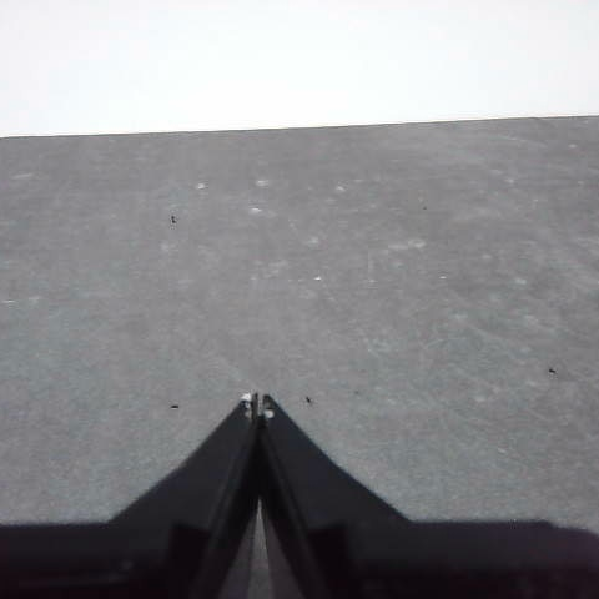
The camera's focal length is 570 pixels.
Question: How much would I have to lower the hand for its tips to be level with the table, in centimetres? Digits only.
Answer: 12.1

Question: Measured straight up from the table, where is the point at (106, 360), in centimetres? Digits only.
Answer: 0.0

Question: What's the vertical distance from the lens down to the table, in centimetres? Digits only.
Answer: 21.5

